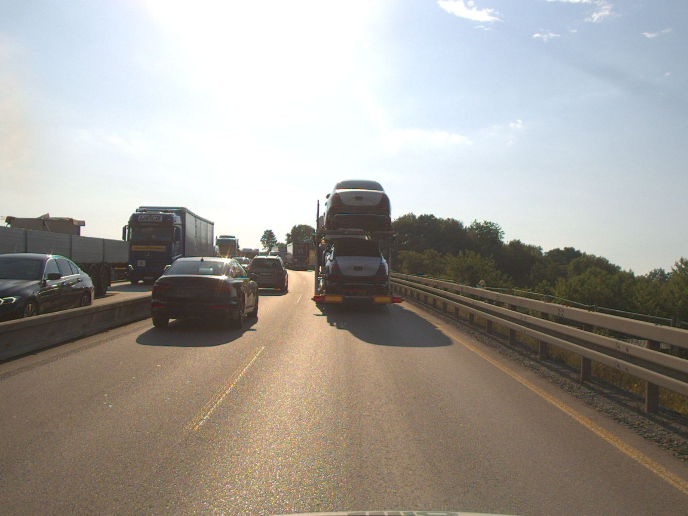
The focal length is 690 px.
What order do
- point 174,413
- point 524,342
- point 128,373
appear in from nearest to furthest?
point 174,413 → point 128,373 → point 524,342

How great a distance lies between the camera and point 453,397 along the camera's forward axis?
25.4 ft

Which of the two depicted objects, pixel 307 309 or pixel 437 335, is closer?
pixel 437 335

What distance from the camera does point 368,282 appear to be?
832 inches

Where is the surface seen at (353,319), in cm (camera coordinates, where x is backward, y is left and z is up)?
(-1754, -24, -149)

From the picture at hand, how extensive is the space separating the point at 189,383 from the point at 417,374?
116 inches

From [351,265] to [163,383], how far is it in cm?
1114

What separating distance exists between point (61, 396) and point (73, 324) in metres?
5.21

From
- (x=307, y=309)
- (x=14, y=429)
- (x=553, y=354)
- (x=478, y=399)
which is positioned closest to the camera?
(x=14, y=429)

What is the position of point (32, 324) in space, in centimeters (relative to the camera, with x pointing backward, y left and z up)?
(-1071, 473, -96)

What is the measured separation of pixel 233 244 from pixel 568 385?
7274cm

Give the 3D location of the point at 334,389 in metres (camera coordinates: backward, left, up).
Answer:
(-8.14, 0.11, -1.47)

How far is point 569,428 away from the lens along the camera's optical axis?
20.7 ft

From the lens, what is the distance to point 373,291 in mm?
20922

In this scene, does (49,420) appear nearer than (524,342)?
Yes

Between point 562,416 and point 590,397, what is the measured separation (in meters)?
1.22

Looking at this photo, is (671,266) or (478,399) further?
(671,266)

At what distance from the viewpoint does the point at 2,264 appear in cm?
1456

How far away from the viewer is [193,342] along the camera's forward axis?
12305mm

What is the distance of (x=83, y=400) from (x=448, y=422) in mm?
3756

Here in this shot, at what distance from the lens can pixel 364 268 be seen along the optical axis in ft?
63.2

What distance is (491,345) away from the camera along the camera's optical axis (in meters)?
12.6

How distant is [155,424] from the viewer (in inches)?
252
